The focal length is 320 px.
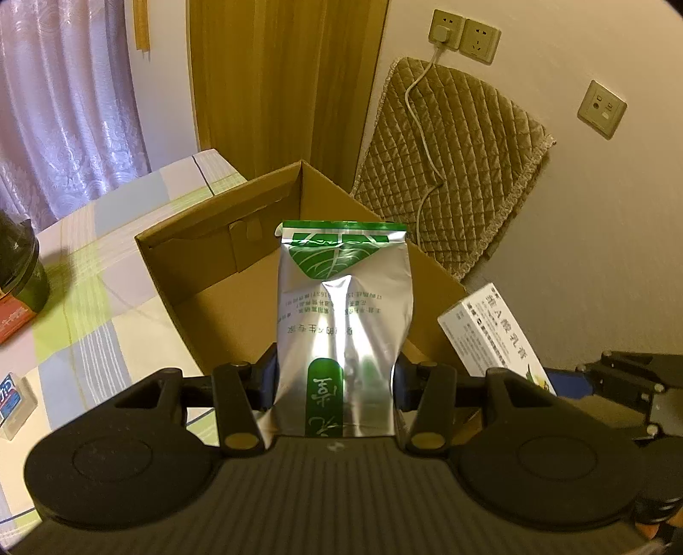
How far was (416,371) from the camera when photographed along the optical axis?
0.11 m

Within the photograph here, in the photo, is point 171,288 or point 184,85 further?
point 184,85

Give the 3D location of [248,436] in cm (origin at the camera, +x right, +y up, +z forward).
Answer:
(-1.9, -3.6, 6.2)

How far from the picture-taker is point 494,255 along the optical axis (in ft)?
2.49

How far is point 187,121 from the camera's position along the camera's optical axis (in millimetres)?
558

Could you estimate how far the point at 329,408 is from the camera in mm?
116

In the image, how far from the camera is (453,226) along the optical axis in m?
0.70

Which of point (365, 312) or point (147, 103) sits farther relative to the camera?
point (147, 103)

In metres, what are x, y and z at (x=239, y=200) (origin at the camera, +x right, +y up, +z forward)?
(-0.104, 0.077, 0.327)

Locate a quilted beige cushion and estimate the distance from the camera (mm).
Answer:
(453, 171), 654 mm

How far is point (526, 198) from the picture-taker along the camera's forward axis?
0.61 meters

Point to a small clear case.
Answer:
(15, 399)

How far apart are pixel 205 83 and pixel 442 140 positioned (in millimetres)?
510

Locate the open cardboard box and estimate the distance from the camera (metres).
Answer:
(222, 273), 0.385 metres

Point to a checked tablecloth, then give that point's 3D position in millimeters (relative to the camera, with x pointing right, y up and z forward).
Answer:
(98, 308), at (-321, -48, 342)

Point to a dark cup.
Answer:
(21, 265)

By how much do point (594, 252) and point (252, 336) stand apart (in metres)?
0.70

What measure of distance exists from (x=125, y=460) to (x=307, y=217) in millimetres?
383

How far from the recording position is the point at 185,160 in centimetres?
55.4

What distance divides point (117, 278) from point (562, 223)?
0.84 m

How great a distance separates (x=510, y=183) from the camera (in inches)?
21.75

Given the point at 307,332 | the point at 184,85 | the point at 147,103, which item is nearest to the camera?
the point at 307,332
